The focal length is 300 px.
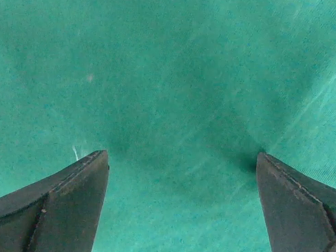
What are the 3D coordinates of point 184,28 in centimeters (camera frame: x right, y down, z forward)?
(0.7, -3.8, 11.7)

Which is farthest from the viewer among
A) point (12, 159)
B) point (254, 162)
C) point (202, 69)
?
point (12, 159)

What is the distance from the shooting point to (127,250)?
20.7 centimetres

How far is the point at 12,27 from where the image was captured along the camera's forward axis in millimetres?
130

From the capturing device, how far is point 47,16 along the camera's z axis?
12.4cm

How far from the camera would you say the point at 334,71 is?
116 millimetres

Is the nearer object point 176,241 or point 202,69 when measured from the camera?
point 202,69

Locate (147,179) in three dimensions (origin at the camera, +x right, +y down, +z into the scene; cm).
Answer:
(-1.1, 3.0, 16.8)

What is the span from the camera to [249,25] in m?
0.112

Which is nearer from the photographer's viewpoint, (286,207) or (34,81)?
(286,207)

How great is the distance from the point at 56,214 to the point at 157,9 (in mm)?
81

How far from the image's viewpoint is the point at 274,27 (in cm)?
11.0

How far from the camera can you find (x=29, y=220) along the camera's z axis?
0.078 metres

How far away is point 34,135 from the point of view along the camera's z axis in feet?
0.537

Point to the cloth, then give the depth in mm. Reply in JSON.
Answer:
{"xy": [184, 58], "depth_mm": 124}

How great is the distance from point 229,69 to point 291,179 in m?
0.051
